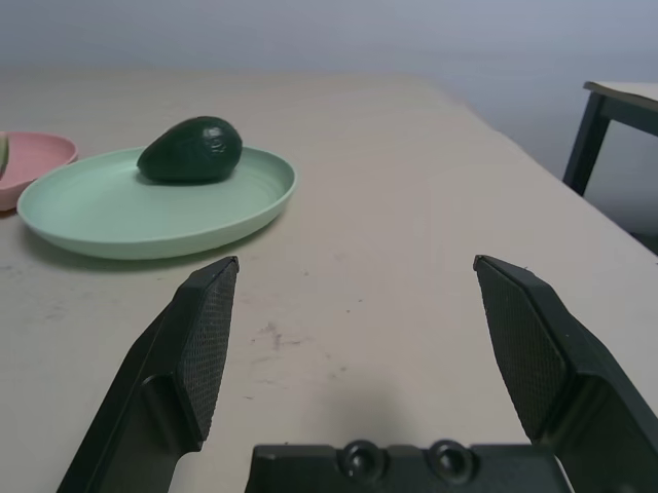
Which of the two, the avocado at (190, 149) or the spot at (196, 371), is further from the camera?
The avocado at (190, 149)
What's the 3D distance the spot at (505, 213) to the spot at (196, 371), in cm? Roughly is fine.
Approximately 31 centimeters
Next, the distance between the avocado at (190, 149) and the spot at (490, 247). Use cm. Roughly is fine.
Approximately 24 centimeters
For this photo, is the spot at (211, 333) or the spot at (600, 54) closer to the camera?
The spot at (211, 333)
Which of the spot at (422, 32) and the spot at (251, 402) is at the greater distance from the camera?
The spot at (422, 32)
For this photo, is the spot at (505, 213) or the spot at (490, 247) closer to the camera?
The spot at (490, 247)
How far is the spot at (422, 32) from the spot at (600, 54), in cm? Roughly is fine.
Approximately 43 centimeters
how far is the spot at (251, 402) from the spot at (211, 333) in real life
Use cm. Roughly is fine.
Approximately 9 centimeters
